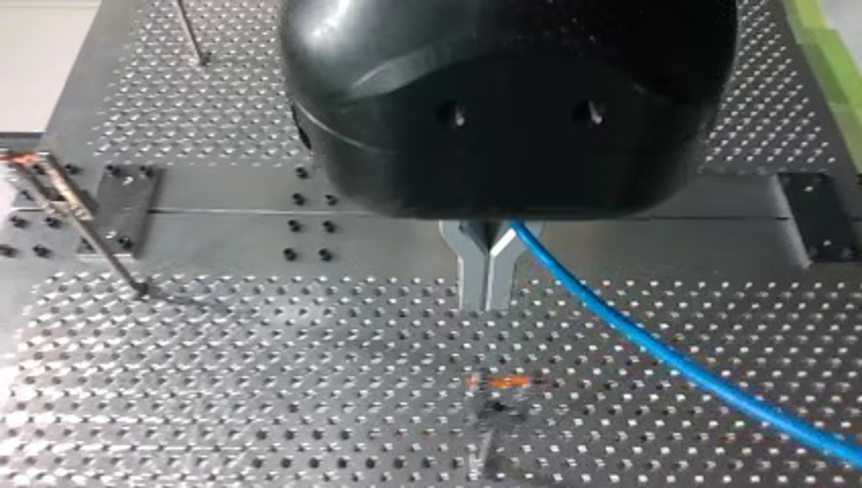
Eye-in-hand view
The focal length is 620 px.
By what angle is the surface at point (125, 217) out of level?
3°
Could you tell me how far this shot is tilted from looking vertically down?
33°
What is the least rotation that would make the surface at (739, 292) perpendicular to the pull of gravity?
0°
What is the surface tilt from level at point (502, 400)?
3°
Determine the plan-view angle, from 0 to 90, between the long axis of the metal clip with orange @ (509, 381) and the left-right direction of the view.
0°
